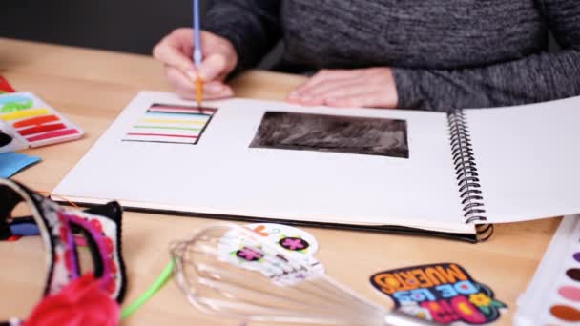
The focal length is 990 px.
How far would I have to move to get from the white sketchbook page located at (274, 173) to the rainbow color swatch located at (171, 124) in a straight line? Reply in plain English.

Looks like 143 millimetres.

quick check: the watercolor swatch located at (332, 134) or the spot at pixel (323, 29) closer to cam? Reply in plain English.

The closer one is the watercolor swatch located at (332, 134).

what is distance of the white sketchbook page located at (274, 173) to the camera
Reply in plain English.

The white sketchbook page located at (274, 173) sits about 872 millimetres away.

the depth at the spiral binding? Reply in plain English.

About 863 millimetres.

In terms of distance to the camera, which is greater: the rainbow color swatch located at (171, 124) or the spot at pixel (483, 45)? Reply in plain English.

The spot at pixel (483, 45), it's more distant.

